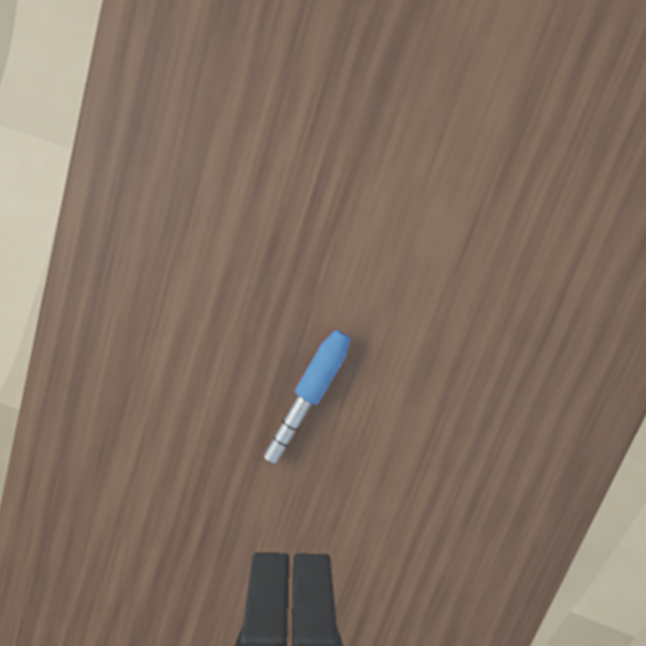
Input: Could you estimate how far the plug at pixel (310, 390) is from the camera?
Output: 183 mm.
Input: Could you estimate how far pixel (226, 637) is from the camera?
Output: 212 mm.
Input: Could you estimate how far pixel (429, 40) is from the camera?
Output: 174 mm.
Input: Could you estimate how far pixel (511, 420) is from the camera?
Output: 200 mm.
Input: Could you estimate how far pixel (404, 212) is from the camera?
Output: 183 mm.
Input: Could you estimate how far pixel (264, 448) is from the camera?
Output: 197 mm.
